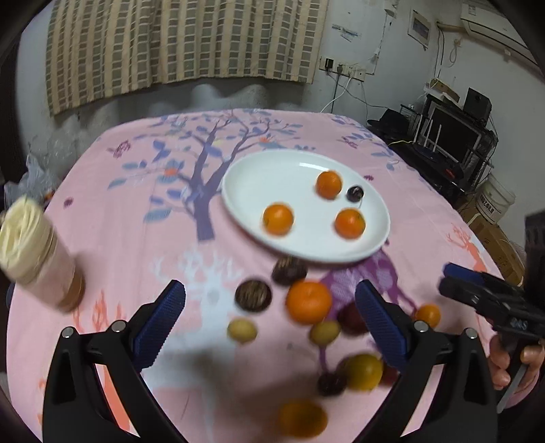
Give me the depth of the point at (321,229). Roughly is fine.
285 millimeters.
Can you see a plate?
Yes.
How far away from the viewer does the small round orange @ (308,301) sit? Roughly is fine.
180 millimeters.
